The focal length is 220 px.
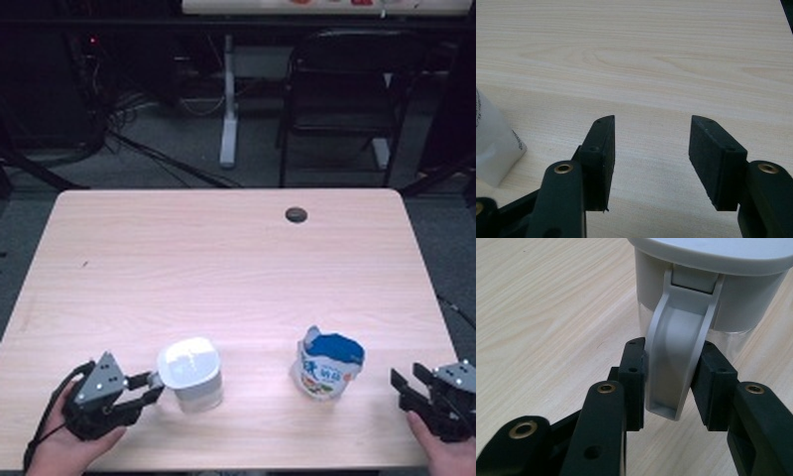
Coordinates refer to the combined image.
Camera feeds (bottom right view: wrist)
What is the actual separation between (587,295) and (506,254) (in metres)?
0.14

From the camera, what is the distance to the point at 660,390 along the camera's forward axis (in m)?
0.10

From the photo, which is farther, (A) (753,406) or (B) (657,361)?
(B) (657,361)

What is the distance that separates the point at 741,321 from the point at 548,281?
0.700ft

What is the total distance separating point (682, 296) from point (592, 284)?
17.1 centimetres

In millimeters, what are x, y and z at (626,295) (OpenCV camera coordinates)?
(-8, -63, 225)

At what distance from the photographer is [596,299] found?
8.89 inches

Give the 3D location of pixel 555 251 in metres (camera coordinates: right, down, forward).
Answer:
(-0.098, -0.132, 0.278)

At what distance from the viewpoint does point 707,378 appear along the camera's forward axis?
0.265 feet

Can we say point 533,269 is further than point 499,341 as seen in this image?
Yes

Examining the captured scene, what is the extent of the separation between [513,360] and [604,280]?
12.2cm

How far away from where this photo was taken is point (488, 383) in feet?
0.60

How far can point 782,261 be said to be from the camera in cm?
8.1

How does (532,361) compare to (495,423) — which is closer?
(495,423)

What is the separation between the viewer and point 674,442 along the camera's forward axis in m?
0.14

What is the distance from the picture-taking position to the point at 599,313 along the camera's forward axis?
21.4 centimetres

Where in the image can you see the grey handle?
(682, 346)

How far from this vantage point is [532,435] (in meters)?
0.06
